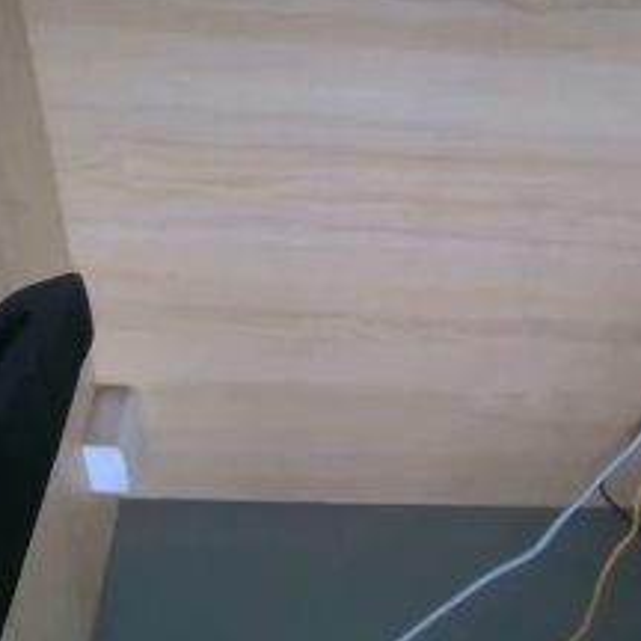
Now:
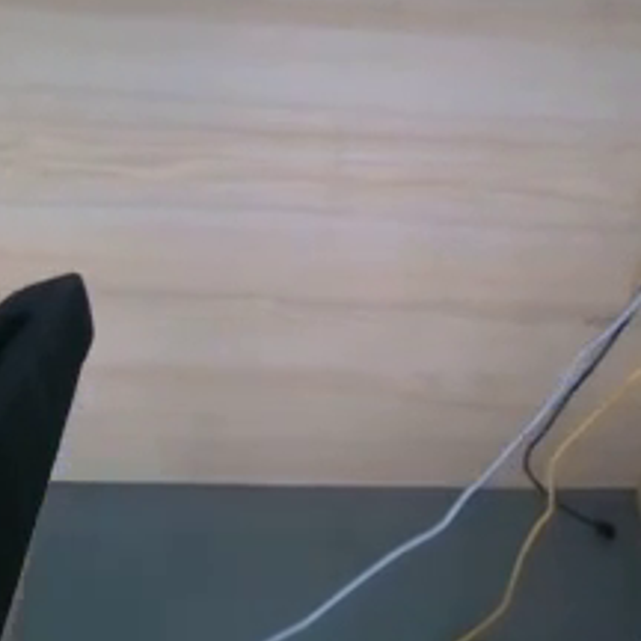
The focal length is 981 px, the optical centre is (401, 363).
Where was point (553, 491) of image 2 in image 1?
[638, 512]
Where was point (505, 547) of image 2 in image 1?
[582, 568]
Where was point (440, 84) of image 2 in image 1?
[548, 106]
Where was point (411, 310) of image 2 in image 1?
[498, 331]
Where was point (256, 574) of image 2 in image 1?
[332, 595]
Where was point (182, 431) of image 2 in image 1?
[257, 451]
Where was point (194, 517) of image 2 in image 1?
[267, 538]
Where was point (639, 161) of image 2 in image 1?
out of view
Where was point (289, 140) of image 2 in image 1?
[390, 162]
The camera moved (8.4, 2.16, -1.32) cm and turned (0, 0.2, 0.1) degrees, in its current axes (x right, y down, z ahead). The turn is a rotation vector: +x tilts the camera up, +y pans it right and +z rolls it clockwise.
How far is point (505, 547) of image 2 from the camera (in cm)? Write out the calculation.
Match in image 1: (582, 568)
Lens distortion: small
With the camera's turn undone = (582, 568) rotated by (0, -0.2, -0.1) degrees = (579, 568)
Parallax in x = 579 − 505 = 74 px
Pixels from centre = 579 − 401 = 178 px
Depth = (focal length × move right − pixels from centre × move ahead) / parallax = (981 × 8.4 − 178 × (-1.32)) / 74 = (8240.4 − (-234.96)) / 74 = 8475.36 / 74 = 114.5 cm
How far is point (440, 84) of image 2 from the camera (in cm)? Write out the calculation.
Match in image 1: (548, 106)
Lens distortion: small
With the camera's turn undone = (548, 106) rotated by (0, -0.2, -0.1) degrees = (544, 106)
Parallax in x = 544 − 440 = 104 px
Pixels from centre = 544 − 401 = 143 px
Depth = (focal length × move right − pixels from centre × move ahead) / parallax = (981 × 8.4 − 143 × (-1.32)) / 104 = (8240.4 − (-188.76)) / 104 = 8429.16 / 104 = 81.0 cm
